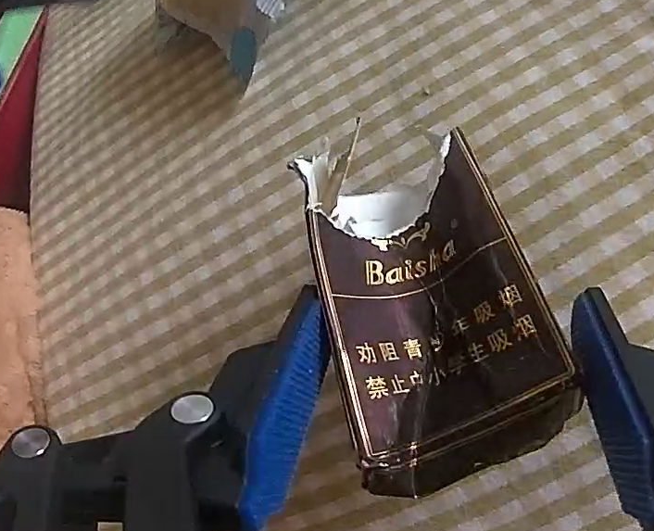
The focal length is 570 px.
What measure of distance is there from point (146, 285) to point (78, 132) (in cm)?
10.3

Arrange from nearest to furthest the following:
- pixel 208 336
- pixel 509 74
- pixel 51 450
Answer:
pixel 51 450, pixel 509 74, pixel 208 336

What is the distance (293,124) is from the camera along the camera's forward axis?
0.668 feet

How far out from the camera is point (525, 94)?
16.5cm

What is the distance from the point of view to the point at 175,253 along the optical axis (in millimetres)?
214

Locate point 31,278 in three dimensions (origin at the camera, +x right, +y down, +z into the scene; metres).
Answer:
(-0.142, 0.012, 0.247)

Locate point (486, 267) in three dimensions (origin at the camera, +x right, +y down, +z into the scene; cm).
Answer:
(3.4, 0.1, 11.8)

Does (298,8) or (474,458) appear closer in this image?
(474,458)

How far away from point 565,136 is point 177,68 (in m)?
0.174

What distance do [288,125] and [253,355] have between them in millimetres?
121

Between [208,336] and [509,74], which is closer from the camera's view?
[509,74]

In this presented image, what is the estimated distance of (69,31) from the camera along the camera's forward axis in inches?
11.99

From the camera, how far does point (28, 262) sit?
0.823 ft

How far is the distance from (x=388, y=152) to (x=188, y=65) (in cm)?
11.4

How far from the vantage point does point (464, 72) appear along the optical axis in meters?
0.177

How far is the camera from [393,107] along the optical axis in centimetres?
18.7

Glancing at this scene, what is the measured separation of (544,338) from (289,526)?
0.107 m

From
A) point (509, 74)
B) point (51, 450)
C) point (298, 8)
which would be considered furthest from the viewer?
point (298, 8)

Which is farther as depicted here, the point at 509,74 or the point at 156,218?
the point at 156,218

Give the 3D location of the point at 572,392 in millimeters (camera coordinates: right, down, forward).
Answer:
(46, 26, 102)

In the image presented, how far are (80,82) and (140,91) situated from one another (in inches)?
2.35

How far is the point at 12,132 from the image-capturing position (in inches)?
11.60

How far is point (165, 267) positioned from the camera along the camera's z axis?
21.4cm
